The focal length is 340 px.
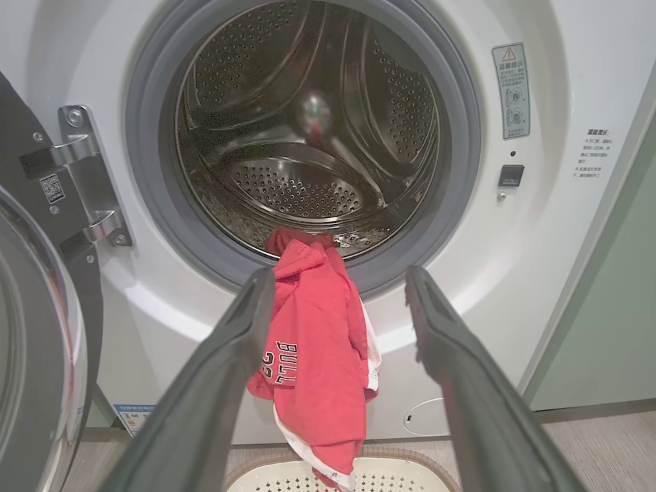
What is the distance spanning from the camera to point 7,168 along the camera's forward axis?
237 mm

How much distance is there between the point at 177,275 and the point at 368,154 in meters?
0.43

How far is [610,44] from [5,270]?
0.47 m

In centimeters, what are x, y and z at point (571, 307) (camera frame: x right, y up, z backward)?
(31.7, -8.1, -41.8)

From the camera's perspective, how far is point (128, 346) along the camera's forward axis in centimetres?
42.9

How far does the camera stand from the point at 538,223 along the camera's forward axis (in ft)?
1.11

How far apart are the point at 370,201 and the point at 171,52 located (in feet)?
1.70

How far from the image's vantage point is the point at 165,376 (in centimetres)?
46.1

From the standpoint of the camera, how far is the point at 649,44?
0.814 feet

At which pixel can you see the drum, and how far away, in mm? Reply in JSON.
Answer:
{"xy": [296, 184], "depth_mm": 720}

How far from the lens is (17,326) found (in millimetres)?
241

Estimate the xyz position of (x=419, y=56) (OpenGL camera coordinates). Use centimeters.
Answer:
(7.8, 16.1, -27.6)

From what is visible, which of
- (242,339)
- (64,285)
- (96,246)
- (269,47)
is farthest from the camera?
(269,47)

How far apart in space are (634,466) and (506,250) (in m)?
0.52

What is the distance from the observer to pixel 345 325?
395 millimetres

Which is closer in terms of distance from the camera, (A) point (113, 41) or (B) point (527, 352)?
(A) point (113, 41)

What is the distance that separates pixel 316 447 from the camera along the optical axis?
0.37m

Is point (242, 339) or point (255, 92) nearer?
point (242, 339)
